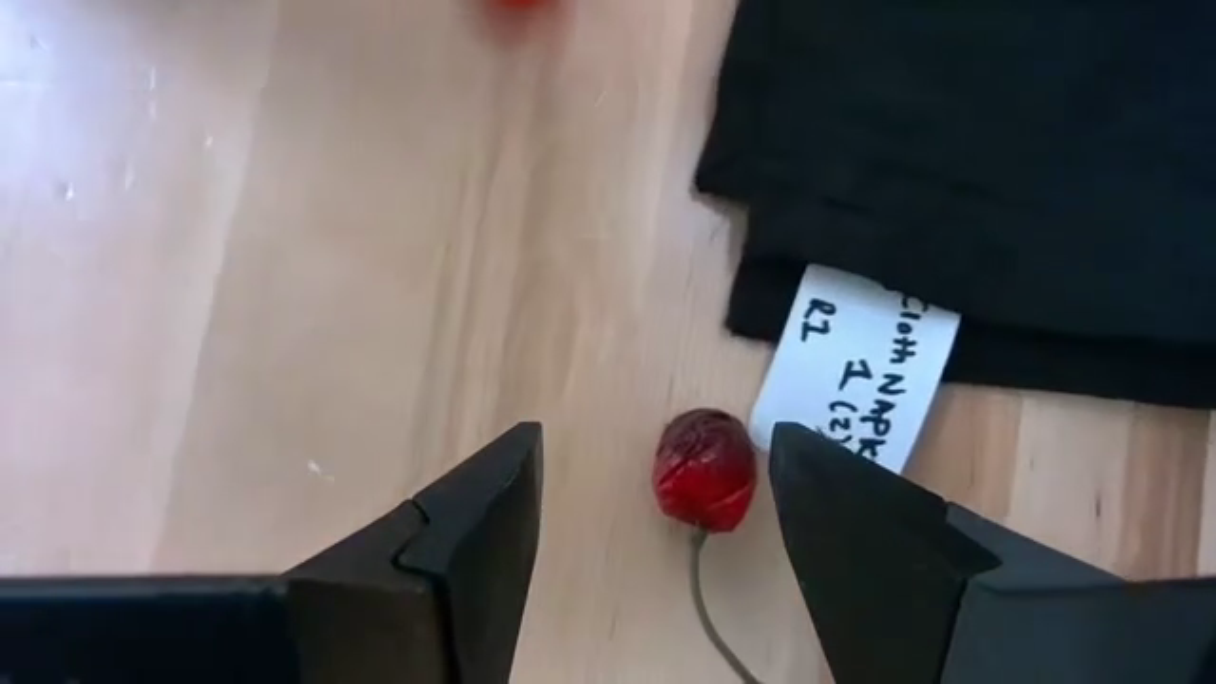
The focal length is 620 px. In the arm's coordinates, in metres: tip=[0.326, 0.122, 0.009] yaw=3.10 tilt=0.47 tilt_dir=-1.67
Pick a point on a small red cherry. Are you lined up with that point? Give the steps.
Small red cherry: pixel (707, 455)
Spot straight below the gripper: (661, 451)
Gap right in the image ≈ 0.008 m
Gap up in the image ≈ -0.001 m
Image right, in the arm's axes = (cos(yaw), sin(yaw)) = (cos(3.10), sin(3.10)) = (-0.999, 0.042)
Image up, in the arm's axes = (-sin(yaw), cos(yaw)) = (-0.042, -0.999)
Move = gap right * image right + gap up * image up = 0.008 * (-0.999, 0.042) + (-0.001) * (-0.042, -0.999) = (-0.008, 0.001) m
New position = tip + move = (0.326, 0.122) + (-0.008, 0.001) = (0.318, 0.123) m
Length of the move = sqrt((-0.008)^2 + 0.001^2) = 0.008 m
Lined up (within 0.02 m)? 0.008 < 0.02, so yes
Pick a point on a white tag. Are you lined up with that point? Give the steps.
White tag: pixel (867, 339)
Spot straight below the gripper: (661, 451)
Gap right in the image ≈ 0.045 m
Gap up in the image ≈ 0.023 m
Image right, in the arm's axes = (cos(yaw), sin(yaw)) = (cos(3.10), sin(3.10)) = (-0.999, 0.042)
Image up, in the arm's axes = (-sin(yaw), cos(yaw)) = (-0.042, -0.999)
Move = gap right * image right + gap up * image up = 0.045 * (-0.999, 0.042) + 0.023 * (-0.042, -0.999) = (-0.046, -0.021) m
New position = tip + move = (0.326, 0.122) + (-0.046, -0.021) = (0.280, 0.101) m
Length of the move = sqrt((-0.046)^2 + (-0.021)^2) = 0.051 m
Lined up (within 0.02 m)? 0.051 >= 0.02, so no
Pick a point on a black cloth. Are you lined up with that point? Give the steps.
Black cloth: pixel (960, 149)
Spot straight below the gripper: (661, 451)
Gap right in the image ≈ 0.066 m
Gap up in the image ≈ 0.065 m
Image right, in the arm's axes = (cos(yaw), sin(yaw)) = (cos(3.10), sin(3.10)) = (-0.999, 0.042)
Image up, in the arm's axes = (-sin(yaw), cos(yaw)) = (-0.042, -0.999)
Move = gap right * image right + gap up * image up = 0.066 * (-0.999, 0.042) + 0.065 * (-0.042, -0.999) = (-0.069, -0.062) m
New position = tip + move = (0.326, 0.122) + (-0.069, -0.062) = (0.257, 0.060) m
Length of the move = sqrt((-0.069)^2 + (-0.062)^2) = 0.093 m
Lined up (within 0.02 m)? 0.093 >= 0.02, so no
